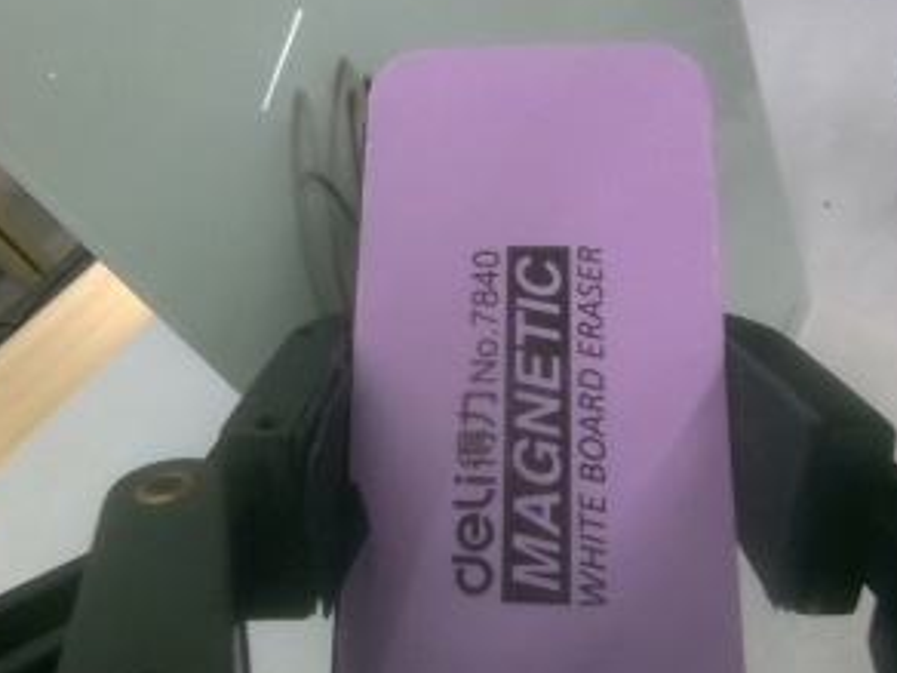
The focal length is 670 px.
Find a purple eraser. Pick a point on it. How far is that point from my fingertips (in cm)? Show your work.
Where the fingertips would meet: at (521, 364), depth ≈ 11.4 cm
Purple eraser: at (542, 573), depth ≈ 8.0 cm
Ahead = object depth − fingertip depth = 8.0 − 11.4 = -3.4 cm
Right of the fingertips ≈ 0.0 cm
Down from the fingertips ≈ 2.3 cm
Distance = √(ahead² + right² + down²) = √((-3.4)² + 0.0² + 2.3²) = 4.1 cm
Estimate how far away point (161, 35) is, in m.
0.105
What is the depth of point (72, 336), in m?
0.408
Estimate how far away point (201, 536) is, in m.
0.060
